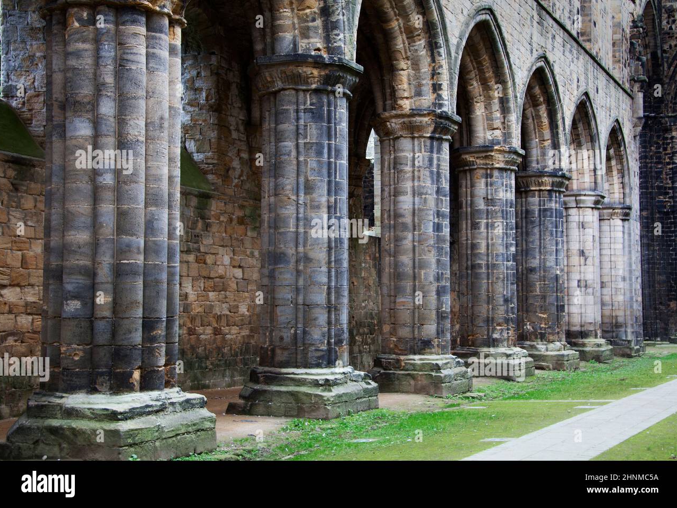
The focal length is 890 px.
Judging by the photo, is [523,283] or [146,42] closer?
[146,42]

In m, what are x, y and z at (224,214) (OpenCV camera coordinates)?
(-1.89, -0.65, 14.84)

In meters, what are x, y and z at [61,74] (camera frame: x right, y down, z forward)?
(-2.56, -1.66, 8.25)

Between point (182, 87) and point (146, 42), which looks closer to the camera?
point (146, 42)

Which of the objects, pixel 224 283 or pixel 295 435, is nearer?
pixel 295 435

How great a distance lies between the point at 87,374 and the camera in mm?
7796

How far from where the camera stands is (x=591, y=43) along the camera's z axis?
79.0ft

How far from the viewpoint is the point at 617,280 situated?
25.6m

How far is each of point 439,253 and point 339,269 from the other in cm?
330

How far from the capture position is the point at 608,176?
2646 centimetres

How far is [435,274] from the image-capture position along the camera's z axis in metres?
13.6

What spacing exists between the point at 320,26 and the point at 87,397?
5.51 m

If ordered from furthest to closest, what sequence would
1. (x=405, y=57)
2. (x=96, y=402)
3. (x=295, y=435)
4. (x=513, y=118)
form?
(x=513, y=118)
(x=405, y=57)
(x=295, y=435)
(x=96, y=402)

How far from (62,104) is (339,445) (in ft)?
13.5

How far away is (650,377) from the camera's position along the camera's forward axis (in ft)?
56.6

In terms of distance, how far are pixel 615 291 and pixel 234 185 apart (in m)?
14.4

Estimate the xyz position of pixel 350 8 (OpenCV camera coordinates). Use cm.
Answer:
(15, -311, 1130)

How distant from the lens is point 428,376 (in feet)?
43.3

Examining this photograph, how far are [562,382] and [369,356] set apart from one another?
4505 mm

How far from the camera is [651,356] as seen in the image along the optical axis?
2645 cm

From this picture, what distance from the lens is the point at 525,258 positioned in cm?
1976

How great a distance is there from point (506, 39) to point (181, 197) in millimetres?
7230

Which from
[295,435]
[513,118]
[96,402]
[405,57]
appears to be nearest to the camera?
[96,402]
